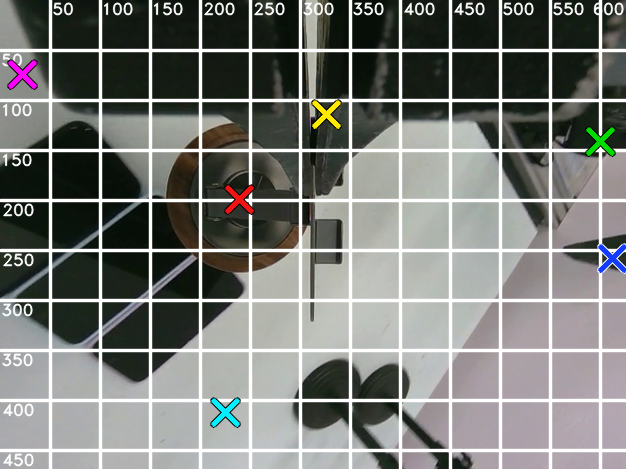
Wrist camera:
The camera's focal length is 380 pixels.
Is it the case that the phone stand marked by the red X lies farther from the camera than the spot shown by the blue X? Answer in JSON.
{"value": false}
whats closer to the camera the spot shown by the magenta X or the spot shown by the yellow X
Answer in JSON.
{"value": "spot shown by the yellow X"}
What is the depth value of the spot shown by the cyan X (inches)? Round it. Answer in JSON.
{"value_in": 19}
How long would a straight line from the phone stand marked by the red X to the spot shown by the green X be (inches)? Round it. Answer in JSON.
{"value_in": 20}
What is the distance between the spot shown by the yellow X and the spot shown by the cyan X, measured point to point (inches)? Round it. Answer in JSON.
{"value_in": 19}
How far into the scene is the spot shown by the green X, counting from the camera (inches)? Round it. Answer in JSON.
{"value_in": 19}
